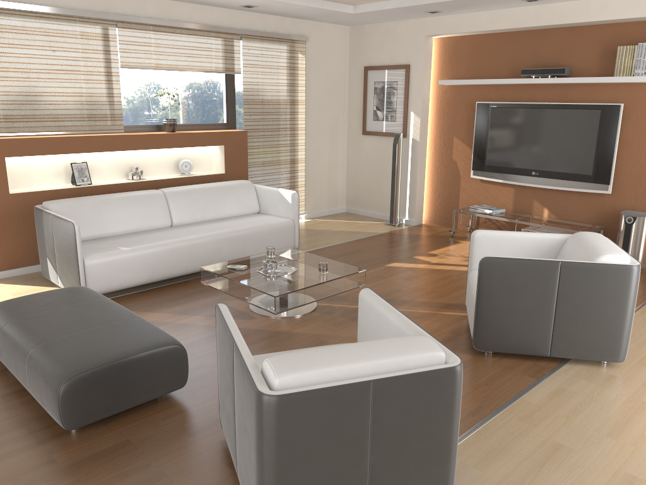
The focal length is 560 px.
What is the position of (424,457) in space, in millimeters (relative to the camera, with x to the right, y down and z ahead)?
(360, 764, 1990)

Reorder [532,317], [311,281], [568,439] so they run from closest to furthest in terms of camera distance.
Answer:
[568,439] < [532,317] < [311,281]

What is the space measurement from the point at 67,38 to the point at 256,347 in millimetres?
3432

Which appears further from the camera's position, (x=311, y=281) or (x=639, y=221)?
(x=639, y=221)

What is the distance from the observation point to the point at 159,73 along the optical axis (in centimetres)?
598

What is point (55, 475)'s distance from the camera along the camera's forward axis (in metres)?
2.37

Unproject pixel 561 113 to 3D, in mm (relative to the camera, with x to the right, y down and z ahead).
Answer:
(2485, -1336, 5821)

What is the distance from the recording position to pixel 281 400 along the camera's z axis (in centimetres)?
175

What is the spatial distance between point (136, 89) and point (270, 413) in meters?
4.94

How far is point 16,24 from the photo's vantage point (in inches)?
186

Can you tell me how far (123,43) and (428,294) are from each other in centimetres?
372

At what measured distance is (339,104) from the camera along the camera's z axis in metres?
7.59

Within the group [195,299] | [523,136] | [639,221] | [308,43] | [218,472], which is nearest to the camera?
[218,472]

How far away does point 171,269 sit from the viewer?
4.75 m

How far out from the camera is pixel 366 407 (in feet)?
6.10

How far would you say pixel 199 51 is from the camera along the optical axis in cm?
597

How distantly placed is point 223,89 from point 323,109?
4.75 ft

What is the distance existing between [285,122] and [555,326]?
14.8 feet

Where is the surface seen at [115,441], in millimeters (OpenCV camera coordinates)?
(-970, 926, 2610)

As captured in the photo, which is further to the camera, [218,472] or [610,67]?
[610,67]

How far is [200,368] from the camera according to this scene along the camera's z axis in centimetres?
332

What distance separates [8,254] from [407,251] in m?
3.82
